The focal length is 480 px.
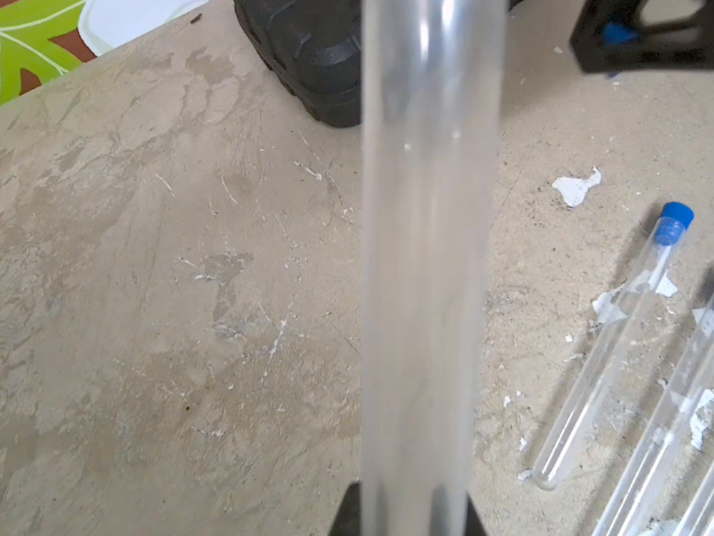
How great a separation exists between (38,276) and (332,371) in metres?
0.21

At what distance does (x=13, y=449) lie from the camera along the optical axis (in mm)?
296

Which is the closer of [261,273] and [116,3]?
[261,273]

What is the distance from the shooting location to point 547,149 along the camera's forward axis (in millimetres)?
297

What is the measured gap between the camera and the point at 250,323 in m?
0.29

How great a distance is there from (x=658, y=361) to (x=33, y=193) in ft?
1.40

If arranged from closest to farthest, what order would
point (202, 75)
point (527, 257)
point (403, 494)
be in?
point (403, 494) → point (527, 257) → point (202, 75)

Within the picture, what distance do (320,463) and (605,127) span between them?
255mm

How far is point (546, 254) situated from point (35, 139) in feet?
1.29

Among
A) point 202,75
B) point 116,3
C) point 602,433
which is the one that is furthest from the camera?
point 116,3

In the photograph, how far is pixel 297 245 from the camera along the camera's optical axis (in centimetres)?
30.9

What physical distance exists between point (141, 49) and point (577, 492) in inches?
17.43

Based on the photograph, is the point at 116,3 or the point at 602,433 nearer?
the point at 602,433

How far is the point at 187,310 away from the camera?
30.8 centimetres

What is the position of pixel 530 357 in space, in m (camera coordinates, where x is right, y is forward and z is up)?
(0.093, 0.250, -0.044)

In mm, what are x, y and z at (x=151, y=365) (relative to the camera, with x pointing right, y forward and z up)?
(-117, 298, -52)

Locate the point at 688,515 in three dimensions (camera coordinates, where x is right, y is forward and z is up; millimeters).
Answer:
(149, 207, -104)

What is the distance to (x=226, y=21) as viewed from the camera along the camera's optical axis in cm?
41.5

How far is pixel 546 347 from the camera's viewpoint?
250 mm

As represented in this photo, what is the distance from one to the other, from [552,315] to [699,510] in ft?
0.34

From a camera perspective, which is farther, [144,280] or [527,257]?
[144,280]

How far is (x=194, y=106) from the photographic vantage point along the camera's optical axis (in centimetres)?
38.0

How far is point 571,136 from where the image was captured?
29.7 cm
